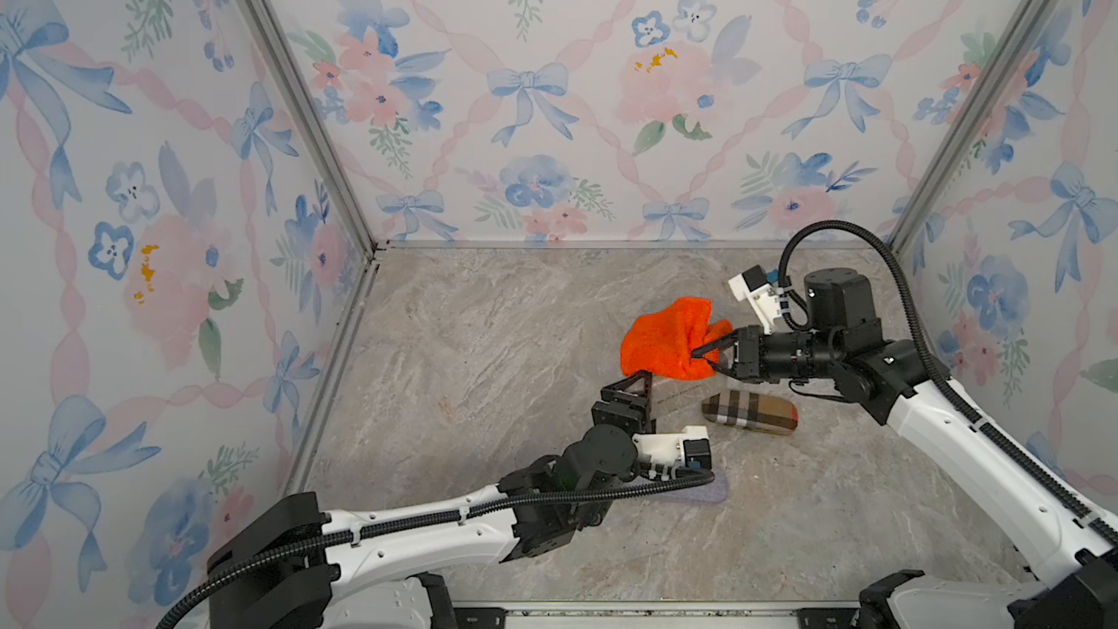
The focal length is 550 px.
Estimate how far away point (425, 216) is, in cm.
121.4
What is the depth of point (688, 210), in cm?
120.6
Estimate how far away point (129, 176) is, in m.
0.62
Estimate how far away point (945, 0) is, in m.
0.87
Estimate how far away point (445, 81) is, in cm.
98.3
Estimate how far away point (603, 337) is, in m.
1.08
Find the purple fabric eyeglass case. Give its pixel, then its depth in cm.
(716, 493), 85.4 cm
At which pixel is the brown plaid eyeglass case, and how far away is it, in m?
(756, 411), 0.940 m
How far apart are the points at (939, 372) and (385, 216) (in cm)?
107.4
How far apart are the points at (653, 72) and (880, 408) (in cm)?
68.3
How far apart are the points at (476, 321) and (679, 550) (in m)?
0.57
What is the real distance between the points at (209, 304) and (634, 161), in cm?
75.5
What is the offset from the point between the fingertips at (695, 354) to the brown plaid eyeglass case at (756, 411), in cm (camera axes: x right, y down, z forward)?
13.7, 11.6, 19.8
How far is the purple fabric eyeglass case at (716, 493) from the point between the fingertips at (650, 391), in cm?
22.5
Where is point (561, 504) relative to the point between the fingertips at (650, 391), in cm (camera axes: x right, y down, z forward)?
-10.9, 9.4, -16.9
